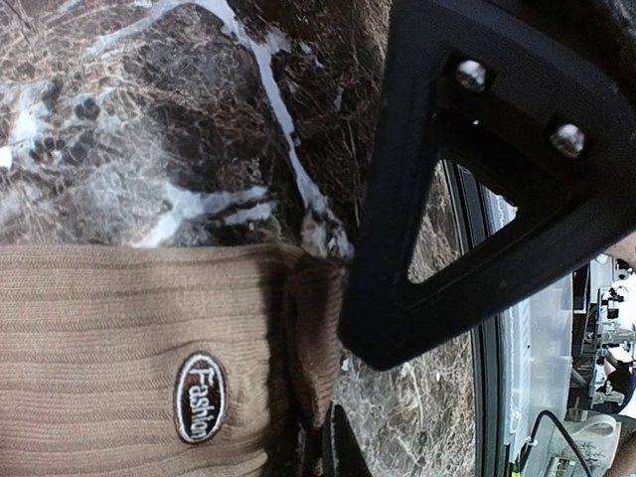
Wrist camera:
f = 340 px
**In this picture, how far from the camera is pixel [243, 403] (cm)? Reply in plain English.**
Looks like 7.6 cm.

**What depth would a depth sensor at the camera report for pixel [216, 349] (cm)? Reply in plain English.**
The camera is 7.2 cm from pixel [216, 349].

**From where this photo was taken, how far away is pixel [254, 160] (cm)? Reply in plain English.**
Maybe 9.3 cm.

**what's the real distance pixel [594, 341] to pixel [243, 403]
Report lengths in cm. Reply in plain English.**
Straight line: 317.6 cm.

**depth of pixel [537, 425]
Report lengths in cm. Reply in plain English.**
Roughly 30.1 cm.

